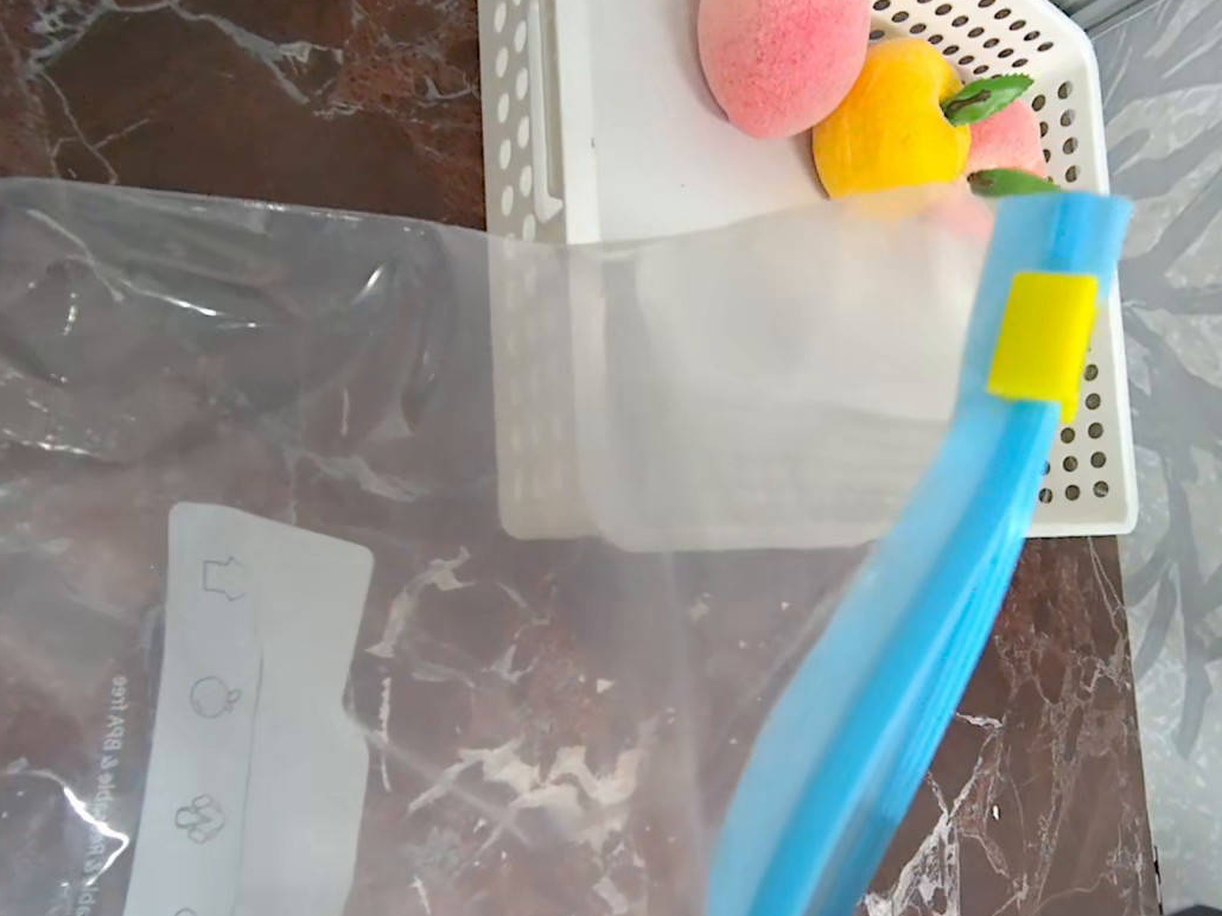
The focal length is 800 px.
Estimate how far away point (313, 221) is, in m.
0.245
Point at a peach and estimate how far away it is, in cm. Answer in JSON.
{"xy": [787, 4], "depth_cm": 31.3}
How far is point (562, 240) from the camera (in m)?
0.210
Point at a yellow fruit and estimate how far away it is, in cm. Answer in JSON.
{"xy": [890, 142], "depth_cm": 36.2}
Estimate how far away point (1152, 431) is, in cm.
65.5
